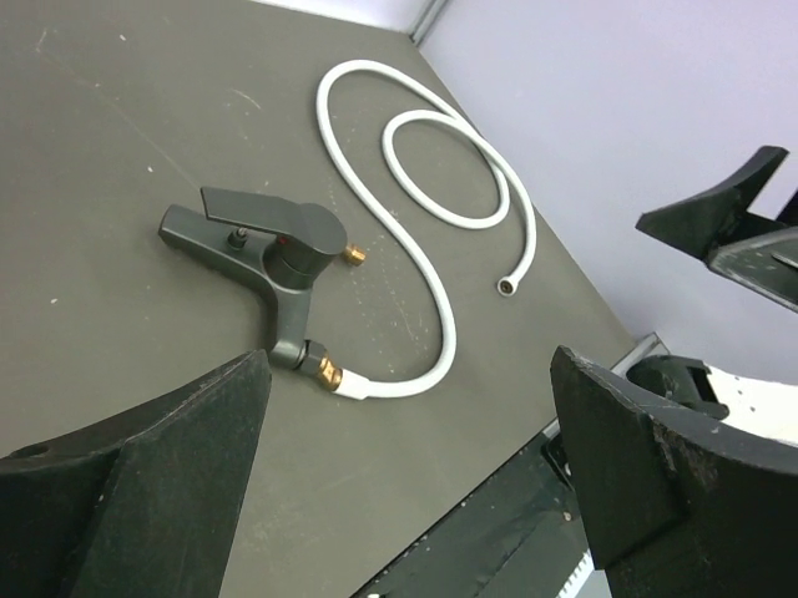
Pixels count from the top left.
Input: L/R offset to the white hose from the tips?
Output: 5 cm to the left.
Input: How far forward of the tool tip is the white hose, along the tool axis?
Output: 13 cm.
